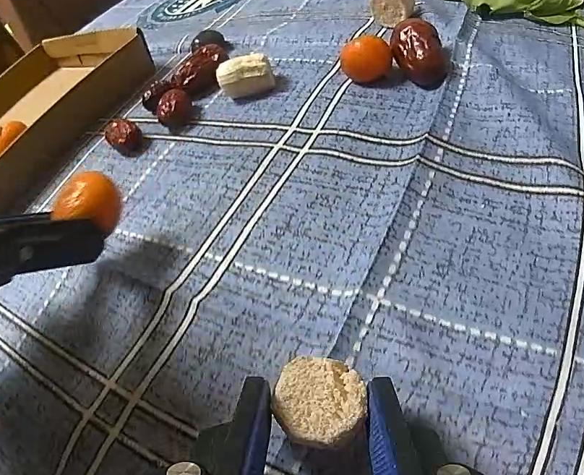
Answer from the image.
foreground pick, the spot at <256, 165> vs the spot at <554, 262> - the spot at <554, 262>
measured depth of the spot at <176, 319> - 17.3 cm
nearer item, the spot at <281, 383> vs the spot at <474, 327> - the spot at <281, 383>
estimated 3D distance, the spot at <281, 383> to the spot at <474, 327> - 6.9 cm
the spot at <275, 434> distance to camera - 13.2 cm
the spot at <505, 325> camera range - 13.7 cm
